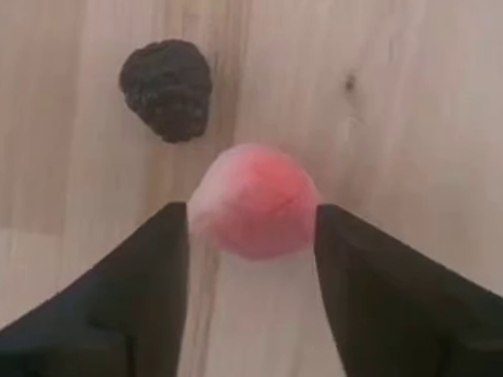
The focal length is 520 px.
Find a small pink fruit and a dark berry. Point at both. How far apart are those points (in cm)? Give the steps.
Small pink fruit: pixel (250, 199), depth ≈ 12.1 cm
Dark berry: pixel (166, 88), depth ≈ 12.4 cm
Difference across the image ≈ 3.3 cm
Depth difference = 12.4 - 12.1 = 0.3 cm
Distance = √(difference across the image² + depth difference²) = √(3.3² + 0.3²) = 3.3 cm
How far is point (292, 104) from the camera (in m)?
0.140
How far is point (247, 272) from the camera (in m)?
0.142
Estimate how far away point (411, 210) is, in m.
0.138
